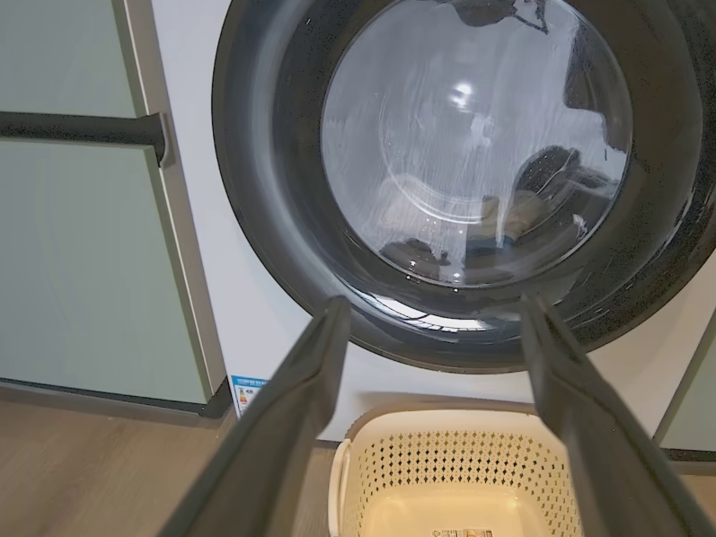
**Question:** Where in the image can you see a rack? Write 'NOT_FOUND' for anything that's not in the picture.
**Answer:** NOT_FOUND

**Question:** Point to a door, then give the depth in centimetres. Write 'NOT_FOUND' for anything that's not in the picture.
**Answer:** x=688, y=198, 34.7 centimetres

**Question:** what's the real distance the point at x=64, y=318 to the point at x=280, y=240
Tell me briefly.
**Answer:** From the point at x=64, y=318 to the point at x=280, y=240 it is 38.4 centimetres.

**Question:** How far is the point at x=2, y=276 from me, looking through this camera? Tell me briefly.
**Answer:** The point at x=2, y=276 is at a depth of 64.8 centimetres.

